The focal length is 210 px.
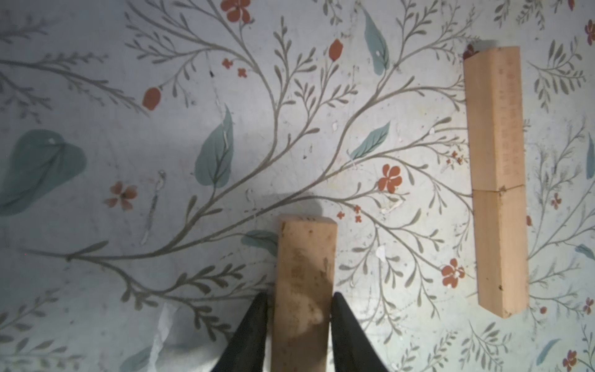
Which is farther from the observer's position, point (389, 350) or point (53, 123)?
point (389, 350)

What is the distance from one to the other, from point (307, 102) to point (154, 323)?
0.361ft

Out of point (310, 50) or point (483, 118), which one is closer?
point (310, 50)

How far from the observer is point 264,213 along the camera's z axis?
3.76 inches

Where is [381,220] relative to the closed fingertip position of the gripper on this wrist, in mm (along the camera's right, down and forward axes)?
(46, -32, 18)

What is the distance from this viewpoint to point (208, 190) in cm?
8.8

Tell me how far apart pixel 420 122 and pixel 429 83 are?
2.1 centimetres

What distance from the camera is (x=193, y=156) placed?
8.6cm

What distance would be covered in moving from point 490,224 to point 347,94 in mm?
111

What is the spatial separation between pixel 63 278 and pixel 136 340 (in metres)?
0.035

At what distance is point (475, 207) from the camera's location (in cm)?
13.0

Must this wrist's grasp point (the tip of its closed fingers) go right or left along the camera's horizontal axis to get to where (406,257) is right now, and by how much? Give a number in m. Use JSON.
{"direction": "right", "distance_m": 0.062}

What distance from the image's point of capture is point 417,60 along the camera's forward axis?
0.114 meters

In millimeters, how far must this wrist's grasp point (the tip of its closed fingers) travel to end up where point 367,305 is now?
44

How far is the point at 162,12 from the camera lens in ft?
0.264

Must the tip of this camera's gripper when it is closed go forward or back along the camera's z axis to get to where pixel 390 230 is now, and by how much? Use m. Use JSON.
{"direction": "forward", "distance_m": 0.020}

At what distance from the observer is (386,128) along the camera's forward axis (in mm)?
111

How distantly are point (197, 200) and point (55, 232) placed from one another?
0.048m

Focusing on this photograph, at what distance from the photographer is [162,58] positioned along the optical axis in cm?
8.1

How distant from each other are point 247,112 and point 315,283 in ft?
0.239

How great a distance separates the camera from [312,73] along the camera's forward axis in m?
0.098

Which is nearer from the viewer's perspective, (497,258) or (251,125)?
(251,125)

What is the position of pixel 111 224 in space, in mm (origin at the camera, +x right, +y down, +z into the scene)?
(-71, 14, 79)

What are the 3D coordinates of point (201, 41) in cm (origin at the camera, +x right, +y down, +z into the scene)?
(-3.9, -5.4, 8.5)

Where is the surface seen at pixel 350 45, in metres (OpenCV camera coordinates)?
(0.026, -0.064, 0.103)
